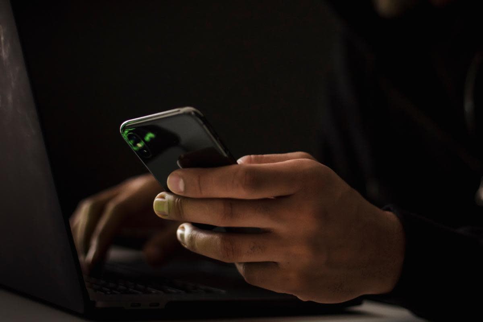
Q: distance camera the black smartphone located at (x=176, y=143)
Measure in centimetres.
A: 46.5 cm
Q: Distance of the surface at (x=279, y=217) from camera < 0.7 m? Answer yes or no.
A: yes
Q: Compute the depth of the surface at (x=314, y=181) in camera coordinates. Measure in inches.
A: 19.0 in
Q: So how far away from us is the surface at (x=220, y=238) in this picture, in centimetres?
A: 49.0 cm
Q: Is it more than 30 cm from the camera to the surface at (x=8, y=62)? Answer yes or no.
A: yes
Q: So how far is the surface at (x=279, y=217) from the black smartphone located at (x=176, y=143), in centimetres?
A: 9.1 cm
